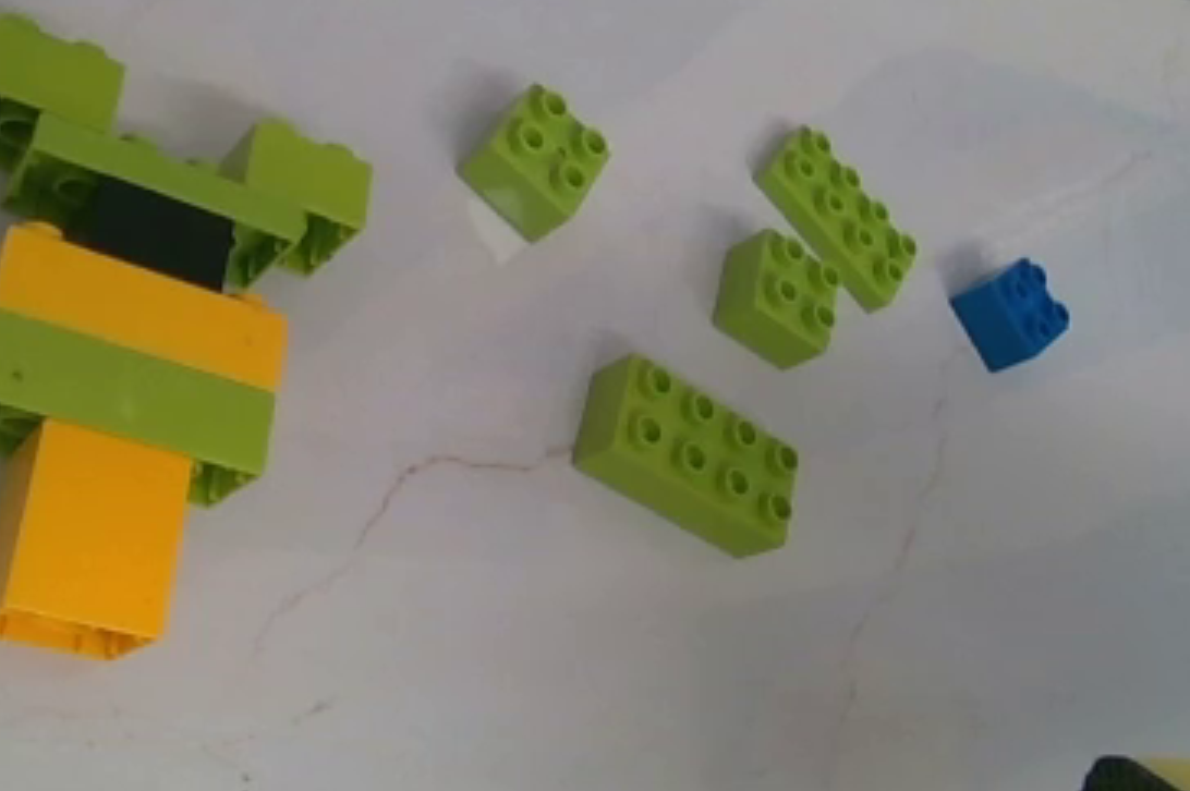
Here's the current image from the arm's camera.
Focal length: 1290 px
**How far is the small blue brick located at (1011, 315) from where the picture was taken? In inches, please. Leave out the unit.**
18.1

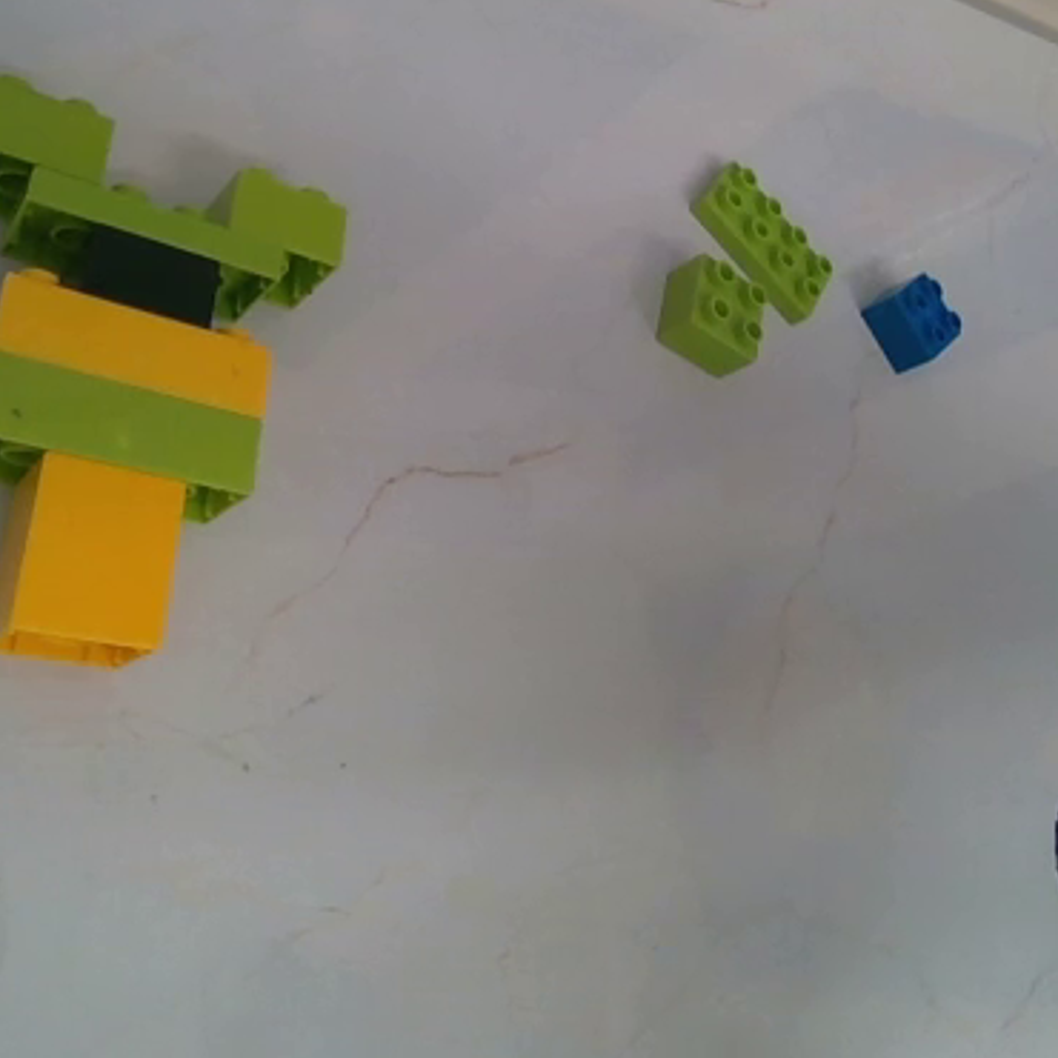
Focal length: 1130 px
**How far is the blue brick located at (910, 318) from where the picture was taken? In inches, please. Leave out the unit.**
18.3

